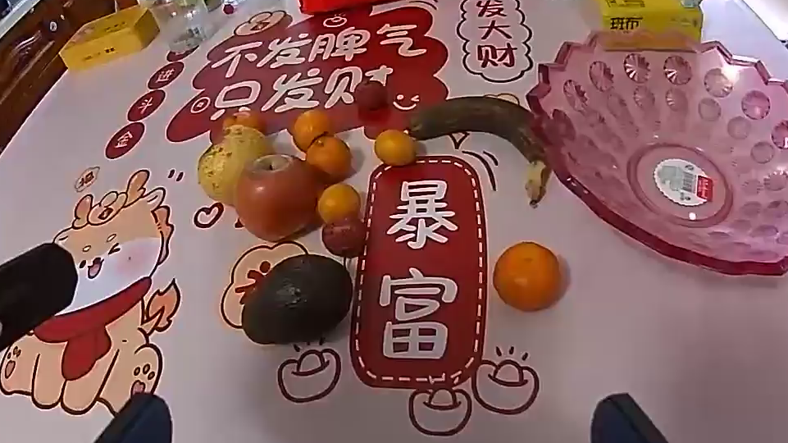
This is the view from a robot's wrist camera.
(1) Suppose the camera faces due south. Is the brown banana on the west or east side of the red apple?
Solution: west
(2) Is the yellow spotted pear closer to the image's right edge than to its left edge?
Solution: no
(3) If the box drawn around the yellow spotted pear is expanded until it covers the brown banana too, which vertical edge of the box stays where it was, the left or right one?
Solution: left
